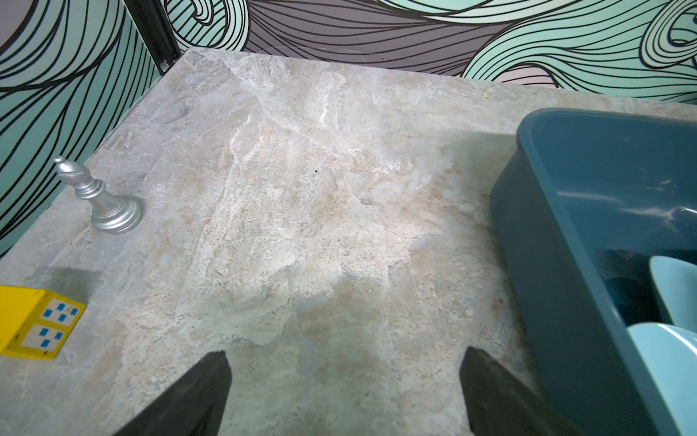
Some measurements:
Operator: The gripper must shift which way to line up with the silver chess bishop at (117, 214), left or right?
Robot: left
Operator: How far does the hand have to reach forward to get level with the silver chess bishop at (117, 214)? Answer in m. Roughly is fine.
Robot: 0.10 meters
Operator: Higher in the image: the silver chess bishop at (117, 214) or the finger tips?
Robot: the silver chess bishop at (117, 214)
